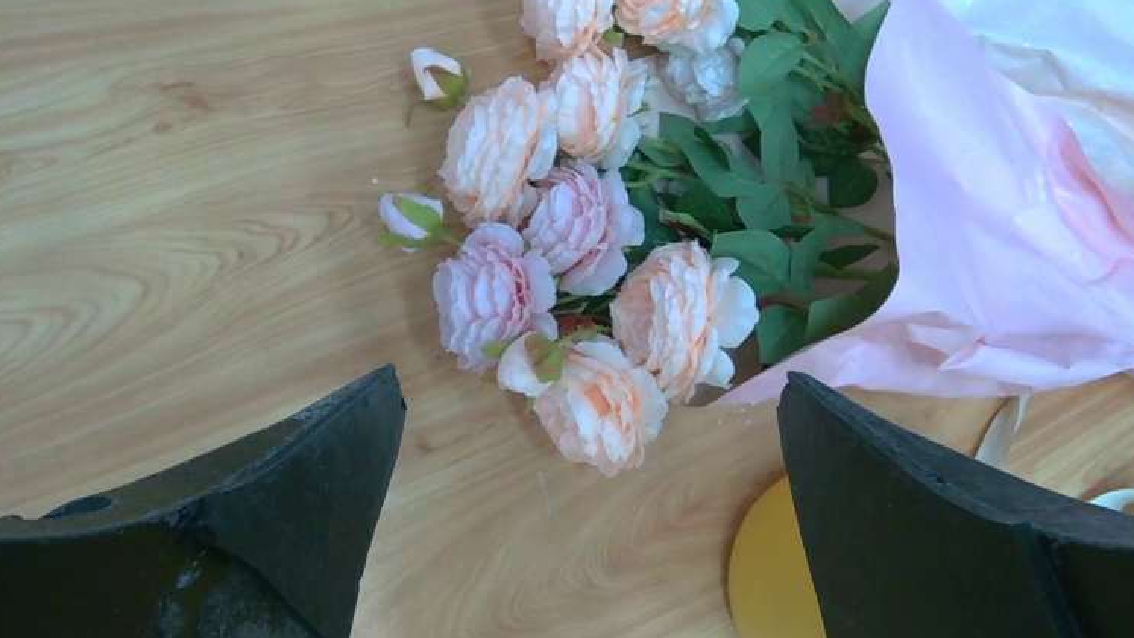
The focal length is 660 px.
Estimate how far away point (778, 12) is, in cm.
33.8
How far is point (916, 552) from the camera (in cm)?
8.6
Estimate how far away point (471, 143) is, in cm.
30.4
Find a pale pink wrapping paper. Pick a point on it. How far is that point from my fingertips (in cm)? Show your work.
Where the fingertips would meet: pixel (590, 384), depth ≈ 14.9 cm
Pale pink wrapping paper: pixel (1060, 292), depth ≈ 40.2 cm
Ahead = object depth - fingertip depth = 40.2 - 14.9 = 25.3 cm
Right of the fingertips ≈ 28.8 cm
Down from the fingertips ≈ -2.6 cm
Distance = √(ahead² + right² + down²) = √(25.3² + 28.8² + (-2.6)²) = 38.4 cm
